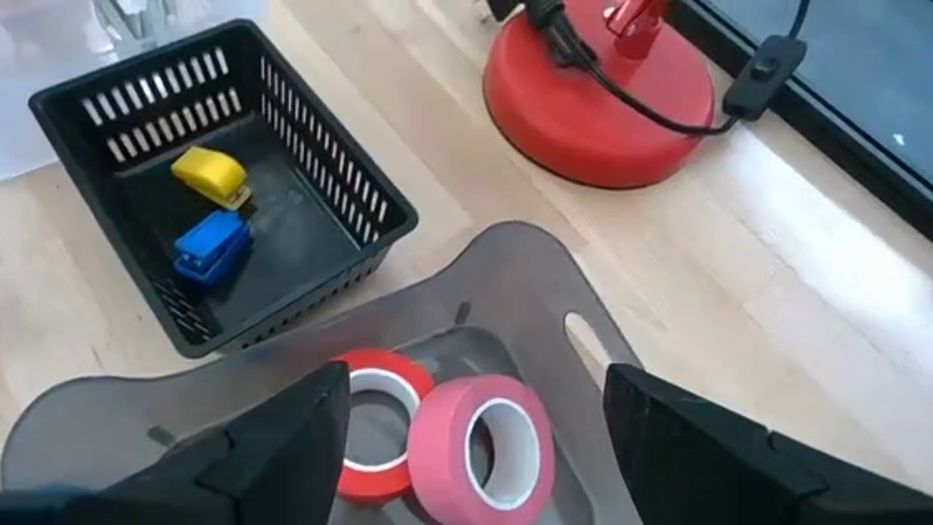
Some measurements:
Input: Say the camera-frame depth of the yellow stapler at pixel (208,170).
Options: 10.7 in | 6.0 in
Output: 10.7 in
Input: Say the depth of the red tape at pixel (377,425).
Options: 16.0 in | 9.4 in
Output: 9.4 in
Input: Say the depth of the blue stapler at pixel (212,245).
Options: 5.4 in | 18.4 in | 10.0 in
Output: 10.0 in
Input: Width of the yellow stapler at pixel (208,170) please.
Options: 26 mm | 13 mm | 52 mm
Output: 26 mm
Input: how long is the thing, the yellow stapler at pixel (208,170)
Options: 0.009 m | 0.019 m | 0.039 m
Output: 0.039 m
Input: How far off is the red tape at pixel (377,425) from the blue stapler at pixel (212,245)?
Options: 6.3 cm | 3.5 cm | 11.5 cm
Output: 11.5 cm
